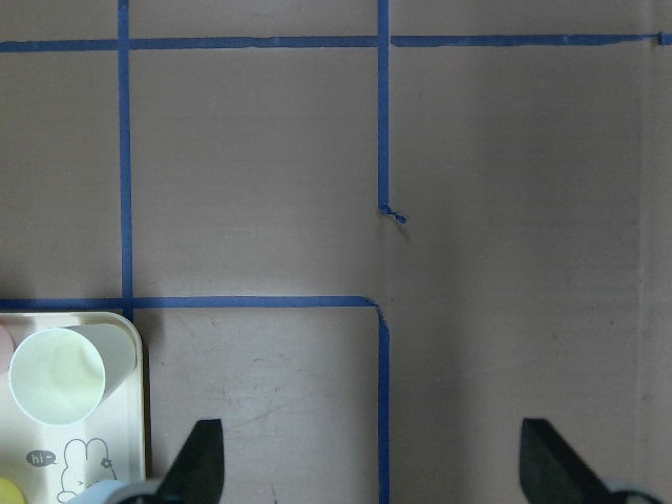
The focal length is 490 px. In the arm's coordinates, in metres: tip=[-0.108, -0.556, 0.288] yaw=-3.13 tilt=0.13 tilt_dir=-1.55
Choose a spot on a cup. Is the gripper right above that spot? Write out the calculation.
Cup: at (64, 368)
Spot straight below the gripper: (355, 321)
Gap right in the image ≈ -0.266 m
Gap up in the image ≈ -0.037 m
Image right, in the arm's axes = (cos(yaw), sin(yaw)) = (cos(-3.13), sin(-3.13)) = (-1.000, -0.012)
Image up, in the arm's axes = (-sin(yaw), cos(yaw)) = (0.012, -1.000)
Move = gap right × image right + gap up × image up = -0.266 × (-1.000, -0.012) + (-0.037) × (0.012, -1.000) = (0.266, 0.040) m
Goal = tip + move = (-0.108, -0.556) + (0.266, 0.040) = (0.158, -0.516) m
Distance to move = √(0.266² + 0.040²) = 0.269 m
Lined up (within 0.02 m)? 0.269 ≥ 0.02, so no
